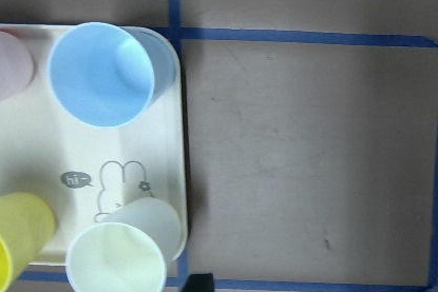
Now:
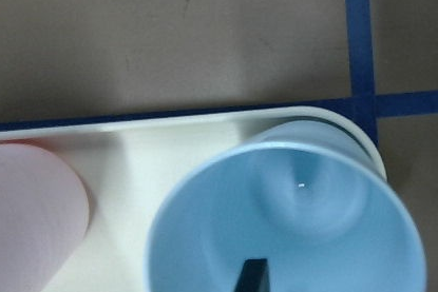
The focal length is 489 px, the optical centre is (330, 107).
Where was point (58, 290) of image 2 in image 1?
[12, 112]
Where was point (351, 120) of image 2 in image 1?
[168, 38]
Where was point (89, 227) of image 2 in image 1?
[31, 79]
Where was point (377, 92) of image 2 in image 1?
[181, 25]
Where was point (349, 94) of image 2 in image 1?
[168, 25]
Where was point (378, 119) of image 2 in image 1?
[181, 40]
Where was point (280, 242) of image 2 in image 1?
[125, 93]
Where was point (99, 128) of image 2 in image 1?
[40, 26]
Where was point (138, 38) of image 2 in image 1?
out of view
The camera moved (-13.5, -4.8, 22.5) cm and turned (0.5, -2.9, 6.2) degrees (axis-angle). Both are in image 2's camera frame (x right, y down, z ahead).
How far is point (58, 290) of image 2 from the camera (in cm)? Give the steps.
Match in image 1: (12, 112)
Lens distortion: small
Without the rotation = (12, 112) rotated by (-0.5, 2.9, -6.2) degrees = (48, 148)
Shift in y = 148 - 290 = -142 px
Pixels from centre = 148 - 107 = 41 px
Depth = (focal length * move down - pixels from centre * move ahead) / shift = (489 * (-4.8) - 41 * 22.5) / (-142) = (-2347.2 - 922.5) / (-142) = -3269.7 / (-142) = 23.0 cm
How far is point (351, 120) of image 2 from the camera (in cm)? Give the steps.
Match in image 1: (168, 38)
Lens distortion: small
Without the rotation = (168, 38) rotated by (-0.5, 2.9, -6.2) degrees = (189, 60)
Shift in x = 189 - 351 = -162 px
Pixels from centre = 189 - 330 = -141 px
Depth = (focal length * move right - pixels from centre * move ahead) / shift = (489 * (-13.5) - (-141) * 22.5) / (-162) = (-6601.5 - (-3172.5)) / (-162) = -3429 / (-162) = 21.2 cm
